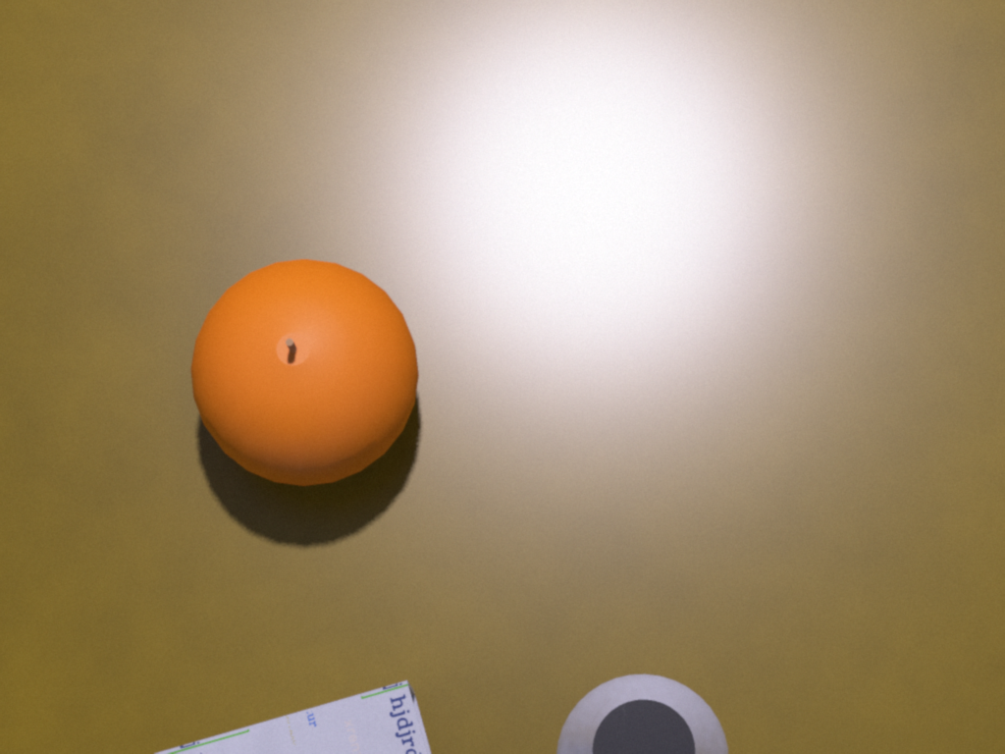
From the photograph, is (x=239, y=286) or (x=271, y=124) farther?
(x=271, y=124)

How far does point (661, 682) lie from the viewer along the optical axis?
0.829m

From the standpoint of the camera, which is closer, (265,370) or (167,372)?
(265,370)

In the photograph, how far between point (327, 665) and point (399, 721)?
0.046 meters

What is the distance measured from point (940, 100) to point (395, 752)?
299mm

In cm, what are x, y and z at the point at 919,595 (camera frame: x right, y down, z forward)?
(14.1, 7.4, 92.2)

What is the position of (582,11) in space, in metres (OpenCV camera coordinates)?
(0.029, -0.131, 0.971)

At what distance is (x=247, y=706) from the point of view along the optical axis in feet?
3.028

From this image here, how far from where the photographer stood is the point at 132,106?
0.970m

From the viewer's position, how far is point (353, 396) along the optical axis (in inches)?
34.62

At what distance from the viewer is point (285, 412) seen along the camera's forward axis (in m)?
0.877

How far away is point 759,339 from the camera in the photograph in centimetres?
94.3

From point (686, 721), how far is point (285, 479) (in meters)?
0.169

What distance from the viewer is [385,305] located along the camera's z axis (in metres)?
0.897

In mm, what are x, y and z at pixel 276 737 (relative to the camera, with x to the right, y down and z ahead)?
(-74, 118, 890)

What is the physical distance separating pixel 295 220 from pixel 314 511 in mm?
104

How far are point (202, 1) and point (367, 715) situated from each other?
0.880ft

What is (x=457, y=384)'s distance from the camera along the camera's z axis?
37.15 inches

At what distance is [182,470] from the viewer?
0.941 metres

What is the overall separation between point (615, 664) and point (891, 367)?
0.140 metres
